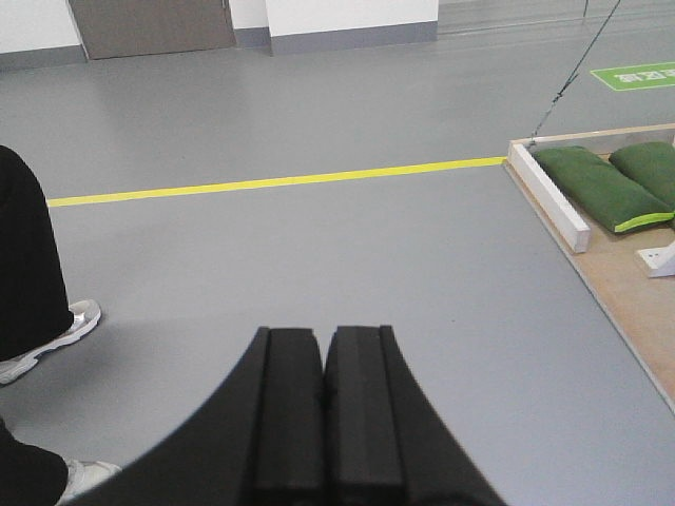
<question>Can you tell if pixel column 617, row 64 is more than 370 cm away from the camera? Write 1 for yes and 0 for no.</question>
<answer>0</answer>
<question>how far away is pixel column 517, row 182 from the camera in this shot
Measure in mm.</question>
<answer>around 1744 mm</answer>
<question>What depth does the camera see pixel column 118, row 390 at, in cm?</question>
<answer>around 120 cm</answer>
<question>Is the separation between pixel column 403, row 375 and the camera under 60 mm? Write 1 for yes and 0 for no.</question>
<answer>0</answer>
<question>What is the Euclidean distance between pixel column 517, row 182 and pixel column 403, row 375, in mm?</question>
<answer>around 1752 mm</answer>
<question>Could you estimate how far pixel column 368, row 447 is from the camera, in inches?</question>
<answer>around 4 in</answer>
